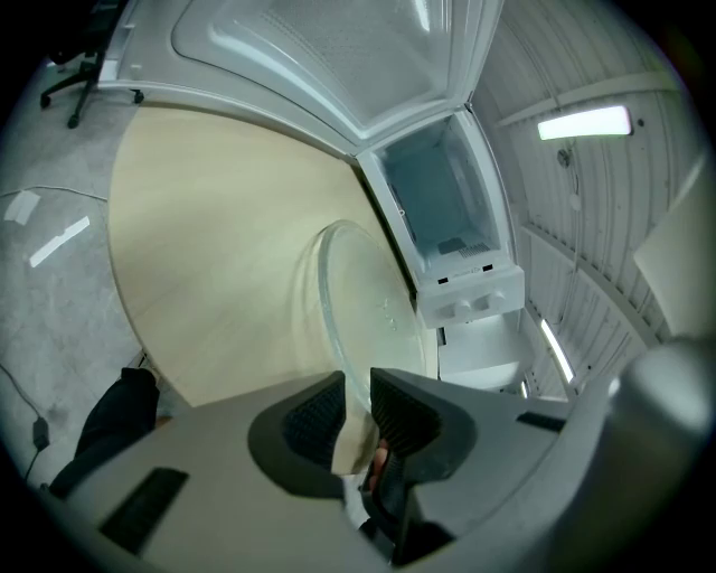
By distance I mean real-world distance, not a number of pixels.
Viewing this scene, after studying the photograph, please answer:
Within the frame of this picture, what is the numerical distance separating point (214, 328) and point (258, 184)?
11.3 centimetres

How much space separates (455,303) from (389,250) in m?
0.19

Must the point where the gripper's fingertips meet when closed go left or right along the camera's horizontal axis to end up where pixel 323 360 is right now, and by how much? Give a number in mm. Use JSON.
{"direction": "left", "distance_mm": 34}

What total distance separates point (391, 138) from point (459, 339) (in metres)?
5.36

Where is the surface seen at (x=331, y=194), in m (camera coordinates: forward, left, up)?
(0.209, 0.033, 0.126)

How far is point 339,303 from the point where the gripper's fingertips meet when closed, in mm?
60

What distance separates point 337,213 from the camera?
0.681ft

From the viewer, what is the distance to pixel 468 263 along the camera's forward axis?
327 mm

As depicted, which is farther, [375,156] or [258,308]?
[375,156]

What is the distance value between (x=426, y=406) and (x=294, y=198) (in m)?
0.18

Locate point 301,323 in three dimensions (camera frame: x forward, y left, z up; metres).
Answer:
(0.124, 0.042, -0.027)

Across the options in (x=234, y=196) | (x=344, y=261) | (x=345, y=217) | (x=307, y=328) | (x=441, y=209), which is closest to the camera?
(x=234, y=196)

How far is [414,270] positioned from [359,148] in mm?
275

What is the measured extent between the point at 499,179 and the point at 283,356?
42.1 centimetres

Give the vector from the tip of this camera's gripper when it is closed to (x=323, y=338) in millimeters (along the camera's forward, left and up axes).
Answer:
(26, 35, 11)

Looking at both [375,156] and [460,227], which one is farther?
[460,227]

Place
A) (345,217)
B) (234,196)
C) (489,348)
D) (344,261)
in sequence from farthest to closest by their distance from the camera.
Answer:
(489,348) > (345,217) > (344,261) > (234,196)

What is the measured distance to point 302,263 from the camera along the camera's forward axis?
0.14 m

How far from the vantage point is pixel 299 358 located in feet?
0.40

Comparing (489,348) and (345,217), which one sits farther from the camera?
(489,348)

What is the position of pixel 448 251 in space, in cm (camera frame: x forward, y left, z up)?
(41.4, -24.5, 9.9)

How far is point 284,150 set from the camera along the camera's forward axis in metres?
0.15

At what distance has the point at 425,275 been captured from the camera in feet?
1.22

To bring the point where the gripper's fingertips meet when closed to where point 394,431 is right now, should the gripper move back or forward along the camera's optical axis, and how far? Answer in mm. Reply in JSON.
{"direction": "back", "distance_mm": 34}

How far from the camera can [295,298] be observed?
0.12 meters

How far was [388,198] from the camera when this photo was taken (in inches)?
12.52

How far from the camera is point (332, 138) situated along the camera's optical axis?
19.7 centimetres
